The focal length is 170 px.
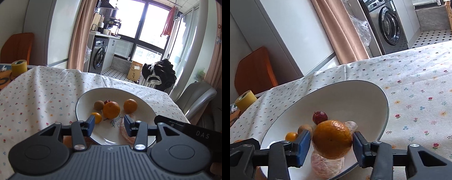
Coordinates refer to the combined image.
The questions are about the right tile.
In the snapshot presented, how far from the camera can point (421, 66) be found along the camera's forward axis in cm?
30.5

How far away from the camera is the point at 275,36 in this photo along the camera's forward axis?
95.6 cm

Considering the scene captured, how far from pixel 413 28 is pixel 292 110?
2292 millimetres

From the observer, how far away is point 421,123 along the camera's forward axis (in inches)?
7.89

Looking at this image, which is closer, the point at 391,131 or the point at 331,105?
the point at 391,131

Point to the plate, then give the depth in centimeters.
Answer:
(381,100), 22.4 centimeters

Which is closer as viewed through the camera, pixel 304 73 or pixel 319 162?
pixel 319 162

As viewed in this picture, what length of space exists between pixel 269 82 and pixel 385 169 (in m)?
1.089

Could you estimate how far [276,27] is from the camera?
35.81 inches

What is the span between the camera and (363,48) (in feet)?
4.289

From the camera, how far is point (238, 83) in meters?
1.195

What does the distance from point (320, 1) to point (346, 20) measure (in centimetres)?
23.8

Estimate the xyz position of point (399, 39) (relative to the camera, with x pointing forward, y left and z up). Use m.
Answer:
(1.824, -0.665, 0.574)

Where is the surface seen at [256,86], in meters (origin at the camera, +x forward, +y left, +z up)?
(1.151, 0.610, 0.025)

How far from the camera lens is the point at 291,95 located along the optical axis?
46.4cm

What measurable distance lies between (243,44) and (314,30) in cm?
63.6

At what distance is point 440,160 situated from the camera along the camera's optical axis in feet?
0.224

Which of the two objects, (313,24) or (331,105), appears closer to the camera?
(331,105)
